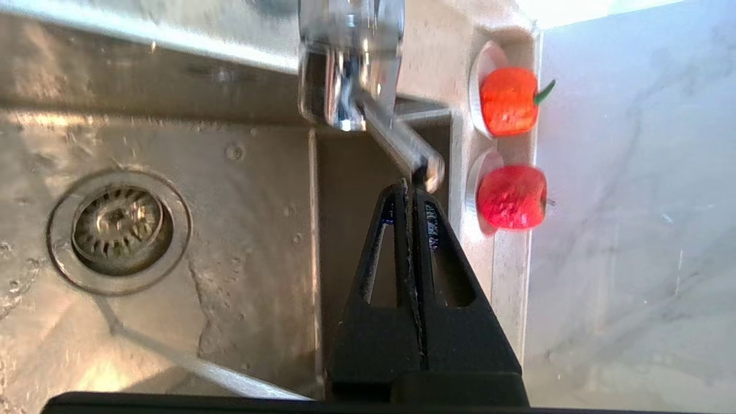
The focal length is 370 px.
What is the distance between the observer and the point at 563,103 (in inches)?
18.04

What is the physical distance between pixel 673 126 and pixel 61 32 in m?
0.518

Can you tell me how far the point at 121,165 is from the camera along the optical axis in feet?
1.105

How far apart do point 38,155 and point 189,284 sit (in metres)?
0.168

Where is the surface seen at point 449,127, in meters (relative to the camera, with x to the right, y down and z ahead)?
(0.091, -0.097, 0.420)

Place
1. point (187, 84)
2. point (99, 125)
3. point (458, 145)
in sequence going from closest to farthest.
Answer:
point (187, 84)
point (99, 125)
point (458, 145)

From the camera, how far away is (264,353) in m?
0.466

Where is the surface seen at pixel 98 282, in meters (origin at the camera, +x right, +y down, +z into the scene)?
(-0.235, 0.058, 0.326)

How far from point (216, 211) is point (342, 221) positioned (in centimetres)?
16.1

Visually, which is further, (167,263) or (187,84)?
(167,263)

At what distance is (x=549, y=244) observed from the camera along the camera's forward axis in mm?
479

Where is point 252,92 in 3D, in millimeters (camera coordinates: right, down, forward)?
(-90, -95, 292)

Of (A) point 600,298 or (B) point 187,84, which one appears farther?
(A) point 600,298

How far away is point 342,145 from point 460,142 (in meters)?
0.152

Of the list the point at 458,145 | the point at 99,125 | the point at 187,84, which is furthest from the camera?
the point at 458,145

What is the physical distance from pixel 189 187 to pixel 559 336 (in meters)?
0.477

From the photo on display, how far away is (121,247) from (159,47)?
0.235 metres

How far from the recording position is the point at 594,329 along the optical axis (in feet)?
1.507

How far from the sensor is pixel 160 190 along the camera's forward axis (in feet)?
1.189

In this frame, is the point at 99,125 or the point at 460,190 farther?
the point at 460,190

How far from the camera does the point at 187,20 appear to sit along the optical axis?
0.177 m

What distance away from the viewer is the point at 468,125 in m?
0.419

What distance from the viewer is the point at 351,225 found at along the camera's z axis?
1.613 ft
